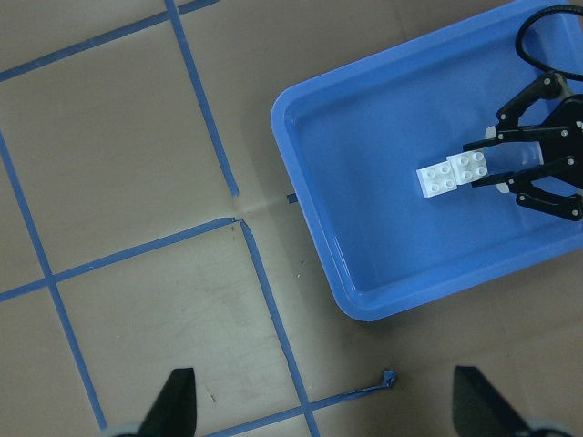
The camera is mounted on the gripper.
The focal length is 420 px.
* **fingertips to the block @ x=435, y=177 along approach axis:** 30.7 centimeters.
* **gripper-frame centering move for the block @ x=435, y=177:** Right: 13.8 centimeters; up: 6.9 centimeters.
